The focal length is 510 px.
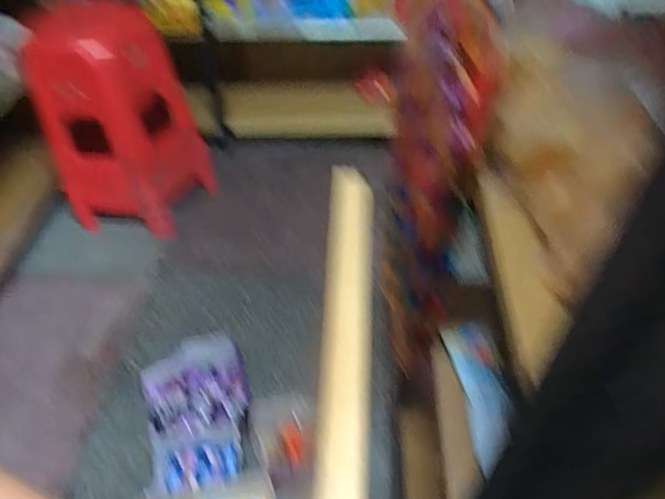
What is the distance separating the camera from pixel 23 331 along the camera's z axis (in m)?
1.390

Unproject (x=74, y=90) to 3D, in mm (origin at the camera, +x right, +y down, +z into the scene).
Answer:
(-675, -413, 1274)

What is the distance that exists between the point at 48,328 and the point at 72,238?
28.6cm

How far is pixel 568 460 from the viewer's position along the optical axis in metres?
0.574

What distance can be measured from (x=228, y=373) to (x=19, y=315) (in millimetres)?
748

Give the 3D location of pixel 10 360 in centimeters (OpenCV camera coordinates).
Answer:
(-88.5, 30.4, 132.4)

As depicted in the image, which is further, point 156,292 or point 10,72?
point 156,292

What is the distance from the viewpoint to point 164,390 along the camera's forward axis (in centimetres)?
113.6

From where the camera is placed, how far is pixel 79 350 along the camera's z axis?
134.1 centimetres

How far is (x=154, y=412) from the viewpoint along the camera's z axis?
1.125m

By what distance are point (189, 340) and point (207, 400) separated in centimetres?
15.7

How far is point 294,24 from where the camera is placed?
1685mm

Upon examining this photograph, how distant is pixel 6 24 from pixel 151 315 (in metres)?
0.827

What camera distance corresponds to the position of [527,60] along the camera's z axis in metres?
0.414

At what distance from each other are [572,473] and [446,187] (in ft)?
1.150

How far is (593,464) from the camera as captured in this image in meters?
0.559

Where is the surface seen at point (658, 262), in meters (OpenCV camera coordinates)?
(0.301, 0.012, 0.493)

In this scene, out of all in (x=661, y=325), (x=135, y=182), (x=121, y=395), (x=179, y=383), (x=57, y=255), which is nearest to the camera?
(x=661, y=325)

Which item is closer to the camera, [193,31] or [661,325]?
[661,325]

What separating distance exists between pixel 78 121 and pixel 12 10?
302 millimetres

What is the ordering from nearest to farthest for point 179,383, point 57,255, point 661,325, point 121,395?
point 661,325, point 179,383, point 121,395, point 57,255

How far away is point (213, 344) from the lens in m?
1.164

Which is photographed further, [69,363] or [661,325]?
[69,363]
